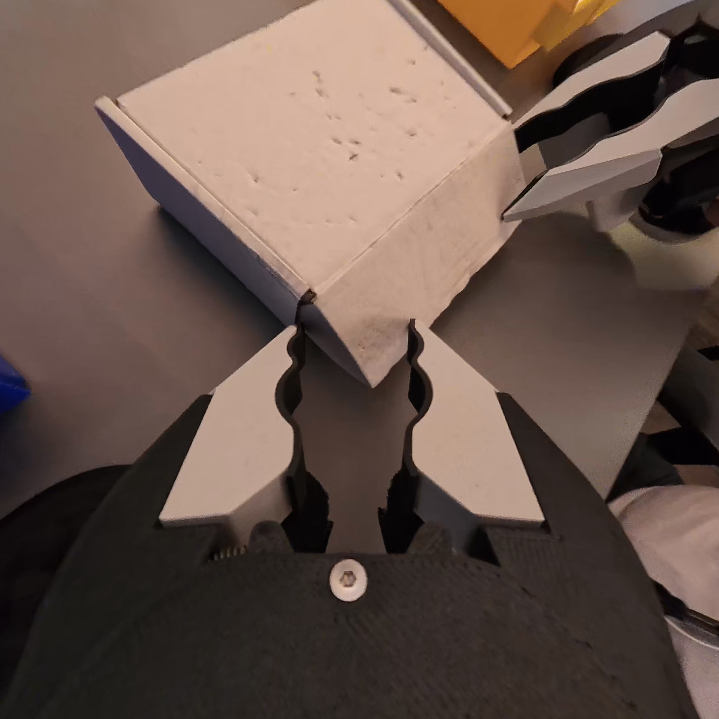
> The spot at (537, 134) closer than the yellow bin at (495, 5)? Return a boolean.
True
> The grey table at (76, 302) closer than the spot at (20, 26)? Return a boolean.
True
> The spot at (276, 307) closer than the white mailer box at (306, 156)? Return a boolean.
False
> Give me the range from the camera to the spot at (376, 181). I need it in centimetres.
Approximately 13.9 centimetres
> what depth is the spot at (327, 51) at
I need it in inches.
Approximately 5.7 inches
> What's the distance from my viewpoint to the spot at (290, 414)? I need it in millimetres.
Approximately 108 millimetres
